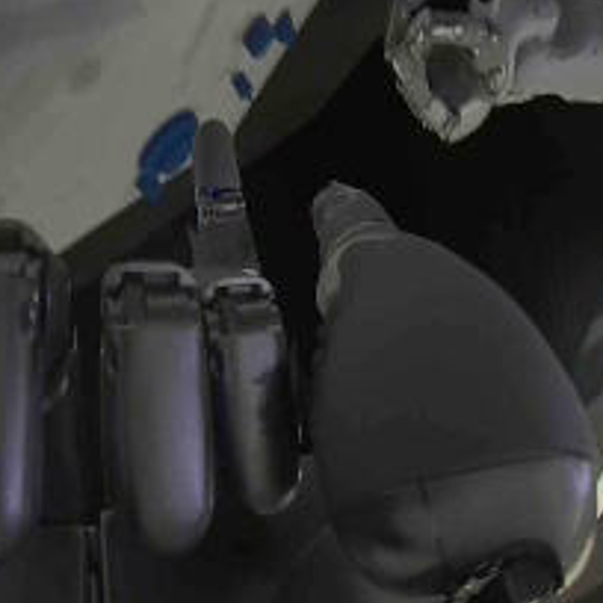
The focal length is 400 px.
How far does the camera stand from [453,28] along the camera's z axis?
287 millimetres

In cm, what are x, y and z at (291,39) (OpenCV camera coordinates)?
(-0.9, -17.3, 29.8)

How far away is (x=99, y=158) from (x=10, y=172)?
8.9 centimetres

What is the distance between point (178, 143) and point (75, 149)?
0.376 feet

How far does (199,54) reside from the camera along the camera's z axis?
0.849 ft

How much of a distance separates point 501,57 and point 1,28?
0.373 meters

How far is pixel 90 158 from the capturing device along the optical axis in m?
0.242

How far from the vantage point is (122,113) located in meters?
0.238

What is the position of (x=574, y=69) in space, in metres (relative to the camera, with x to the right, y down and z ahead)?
(0.287, -0.184, 0.322)

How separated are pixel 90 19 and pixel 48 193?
0.394 ft

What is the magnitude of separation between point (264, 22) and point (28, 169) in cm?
18.6

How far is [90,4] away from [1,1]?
0.046 m

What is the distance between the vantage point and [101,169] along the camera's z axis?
273 mm

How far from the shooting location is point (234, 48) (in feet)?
0.955

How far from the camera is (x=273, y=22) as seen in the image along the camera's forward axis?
0.961 ft

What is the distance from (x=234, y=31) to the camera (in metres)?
0.265

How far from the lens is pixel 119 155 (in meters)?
0.279

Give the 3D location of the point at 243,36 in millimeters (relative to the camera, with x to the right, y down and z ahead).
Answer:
(-46, -165, 278)

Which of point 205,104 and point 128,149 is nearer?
point 128,149
